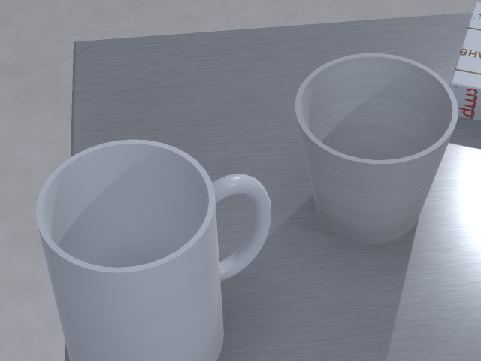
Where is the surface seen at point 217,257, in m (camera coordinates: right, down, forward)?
(-0.011, 0.038, 0.570)

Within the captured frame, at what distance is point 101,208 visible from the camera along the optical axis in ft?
1.977

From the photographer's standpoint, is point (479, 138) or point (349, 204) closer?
point (349, 204)

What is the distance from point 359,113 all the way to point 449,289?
0.118 m

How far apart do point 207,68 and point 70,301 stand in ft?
0.883

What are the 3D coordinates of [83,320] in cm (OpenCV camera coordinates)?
(-7.6, 6.8, 55.5)

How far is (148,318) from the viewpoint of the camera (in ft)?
1.789

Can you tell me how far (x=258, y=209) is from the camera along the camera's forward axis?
23.56 inches

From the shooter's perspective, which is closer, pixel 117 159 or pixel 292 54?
pixel 117 159

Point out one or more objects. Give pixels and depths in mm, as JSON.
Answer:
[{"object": "cup", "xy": [373, 127], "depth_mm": 687}]

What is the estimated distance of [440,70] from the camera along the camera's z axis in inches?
30.28

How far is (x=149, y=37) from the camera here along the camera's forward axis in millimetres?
801

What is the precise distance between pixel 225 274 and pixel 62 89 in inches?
55.96

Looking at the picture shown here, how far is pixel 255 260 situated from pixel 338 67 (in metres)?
0.121

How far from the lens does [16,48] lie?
6.795 ft

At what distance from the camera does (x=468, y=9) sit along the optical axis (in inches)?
83.19

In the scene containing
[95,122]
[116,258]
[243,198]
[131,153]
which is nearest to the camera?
[131,153]

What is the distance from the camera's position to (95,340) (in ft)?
1.847
